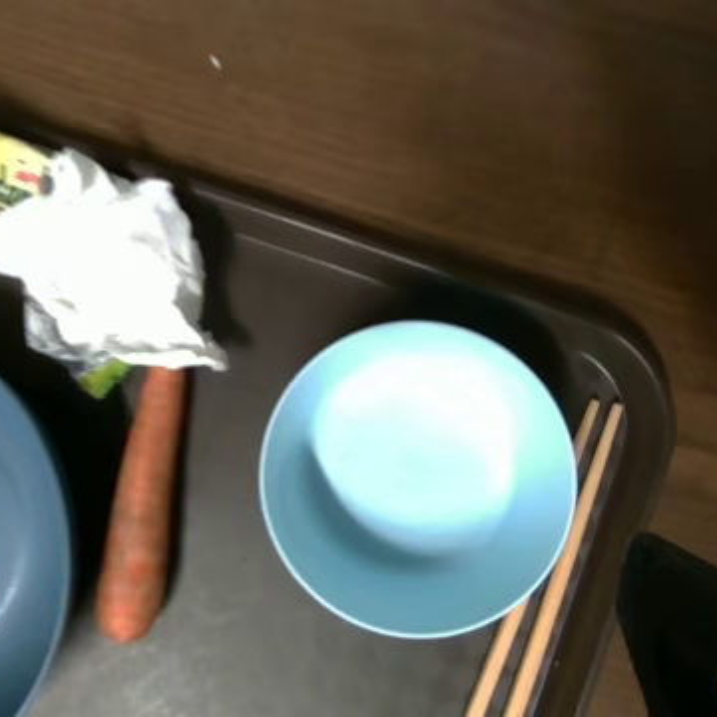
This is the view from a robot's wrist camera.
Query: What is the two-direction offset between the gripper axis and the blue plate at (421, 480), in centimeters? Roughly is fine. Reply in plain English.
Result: In the end effector's frame, pointing the fingers straight at the blue plate at (421, 480) calls for a shift of 6 centimeters to the right and 10 centimeters down.
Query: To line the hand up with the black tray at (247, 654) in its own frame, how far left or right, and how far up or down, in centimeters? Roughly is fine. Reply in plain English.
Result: In the gripper frame, pointing the fingers straight at the black tray at (247, 654) calls for a shift of 2 centimeters to the left and 17 centimeters down.
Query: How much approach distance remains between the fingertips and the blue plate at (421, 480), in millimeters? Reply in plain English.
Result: Along where the gripper points, the separation between its tips and the blue plate at (421, 480) is 163 millimeters.
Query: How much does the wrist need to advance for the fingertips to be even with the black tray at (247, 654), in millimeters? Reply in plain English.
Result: The axial distance from the jaws to the black tray at (247, 654) is 139 millimeters.
